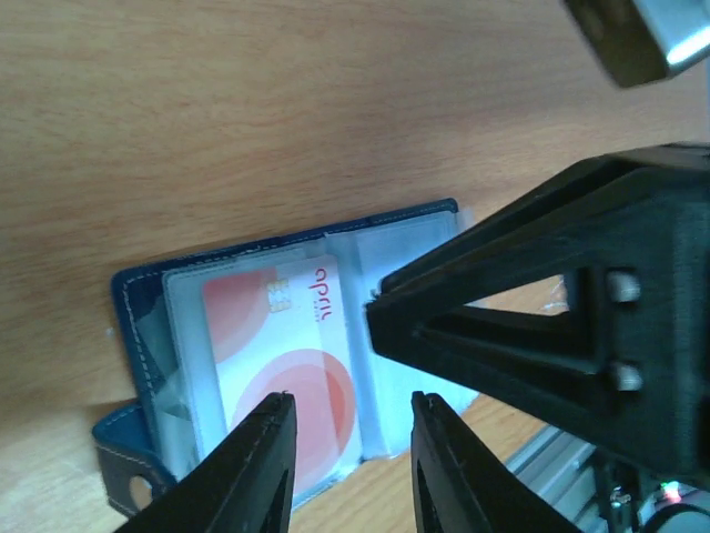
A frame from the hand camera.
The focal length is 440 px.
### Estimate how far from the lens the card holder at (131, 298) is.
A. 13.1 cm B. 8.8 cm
A

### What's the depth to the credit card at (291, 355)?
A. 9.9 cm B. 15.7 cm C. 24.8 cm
B

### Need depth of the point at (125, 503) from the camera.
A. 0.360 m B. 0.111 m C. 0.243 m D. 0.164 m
B

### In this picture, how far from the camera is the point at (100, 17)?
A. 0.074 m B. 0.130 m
B

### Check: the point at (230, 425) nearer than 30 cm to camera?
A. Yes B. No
A

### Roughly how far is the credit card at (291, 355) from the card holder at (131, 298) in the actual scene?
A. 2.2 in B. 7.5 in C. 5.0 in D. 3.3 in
A

